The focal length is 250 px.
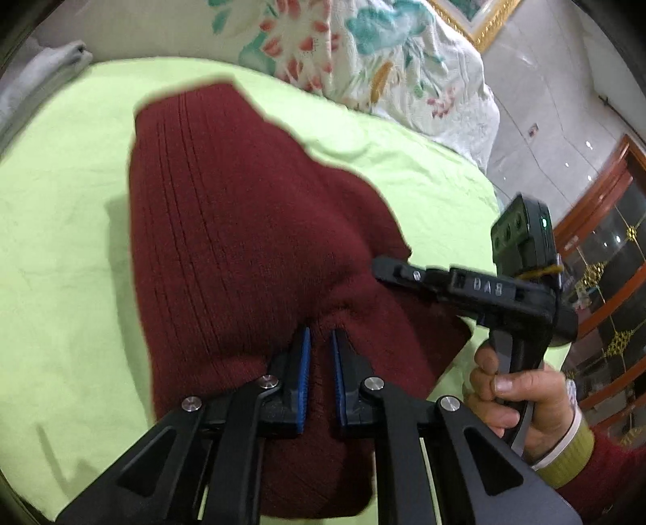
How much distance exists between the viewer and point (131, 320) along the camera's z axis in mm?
115

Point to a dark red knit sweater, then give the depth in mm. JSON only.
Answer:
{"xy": [226, 210], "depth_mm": 102}

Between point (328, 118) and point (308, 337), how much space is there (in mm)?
418

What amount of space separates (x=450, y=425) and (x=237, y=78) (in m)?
0.486

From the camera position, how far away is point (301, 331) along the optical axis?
10.6 centimetres

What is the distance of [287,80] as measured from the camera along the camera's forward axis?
1.298 ft

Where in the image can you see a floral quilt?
(363, 53)

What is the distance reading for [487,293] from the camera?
118 millimetres

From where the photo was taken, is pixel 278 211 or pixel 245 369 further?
pixel 278 211

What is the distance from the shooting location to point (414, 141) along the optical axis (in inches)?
21.33

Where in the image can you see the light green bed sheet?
[61, 202]

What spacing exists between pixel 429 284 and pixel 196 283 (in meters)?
0.146

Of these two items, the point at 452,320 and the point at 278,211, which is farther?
the point at 452,320

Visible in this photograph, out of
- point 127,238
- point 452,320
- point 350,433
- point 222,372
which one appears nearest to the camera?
point 350,433

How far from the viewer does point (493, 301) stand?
0.115 meters

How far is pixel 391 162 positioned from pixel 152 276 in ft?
1.424

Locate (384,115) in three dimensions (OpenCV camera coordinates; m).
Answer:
(0.167, -0.390, 0.520)

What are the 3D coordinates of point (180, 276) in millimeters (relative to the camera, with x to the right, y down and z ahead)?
(-54, 2, 87)

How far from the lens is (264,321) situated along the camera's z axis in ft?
0.314

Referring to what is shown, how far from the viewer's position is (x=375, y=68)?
0.417m

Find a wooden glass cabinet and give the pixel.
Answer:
(606, 263)
